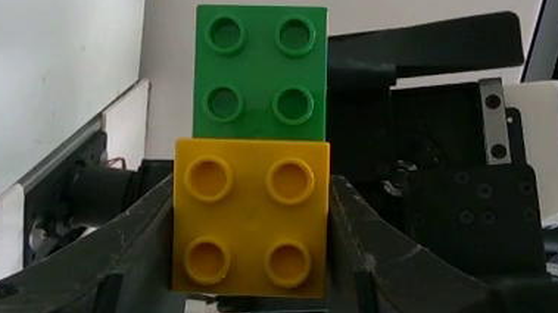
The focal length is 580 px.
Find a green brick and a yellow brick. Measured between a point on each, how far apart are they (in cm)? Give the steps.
Green brick: pixel (259, 71), depth ≈ 13.9 cm
Yellow brick: pixel (249, 218), depth ≈ 12.6 cm
Difference in the image plane ≈ 3.3 cm
Depth difference = 13.9 - 12.6 = 1.3 cm
Total distance = √(difference in the image plane² + depth difference²) = √(3.3² + 1.3²) = 3.5 cm
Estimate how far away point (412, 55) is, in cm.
20.9
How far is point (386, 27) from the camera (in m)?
0.80
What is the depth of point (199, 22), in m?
0.14
